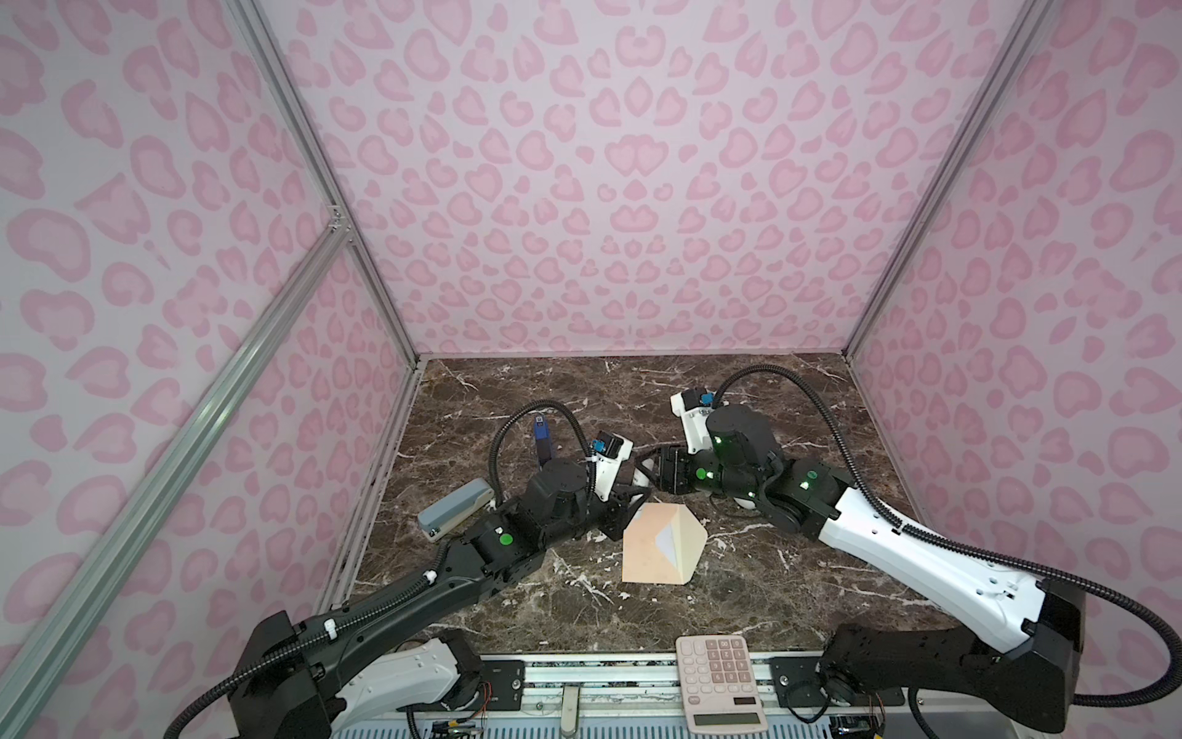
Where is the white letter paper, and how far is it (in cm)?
(663, 539), 91.1 cm
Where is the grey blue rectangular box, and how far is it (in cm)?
(433, 522), 87.6 cm
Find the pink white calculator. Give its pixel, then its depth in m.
(719, 694), 0.722 m
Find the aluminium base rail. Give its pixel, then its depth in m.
(619, 695), 0.744 m
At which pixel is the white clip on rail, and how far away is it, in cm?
(570, 709), 69.6 cm
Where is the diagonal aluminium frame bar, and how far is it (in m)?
(151, 510), 0.538 m
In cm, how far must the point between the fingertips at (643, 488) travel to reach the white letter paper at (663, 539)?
23.2
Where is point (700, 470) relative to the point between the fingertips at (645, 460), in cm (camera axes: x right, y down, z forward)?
6.5, -0.2, -10.7
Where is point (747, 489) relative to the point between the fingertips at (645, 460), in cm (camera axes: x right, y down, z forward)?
11.2, 1.3, -15.7
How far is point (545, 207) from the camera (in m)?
0.966
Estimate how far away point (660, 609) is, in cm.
82.6
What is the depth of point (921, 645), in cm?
54.1
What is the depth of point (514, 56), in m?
0.773
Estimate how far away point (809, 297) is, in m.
1.132
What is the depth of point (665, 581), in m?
0.863
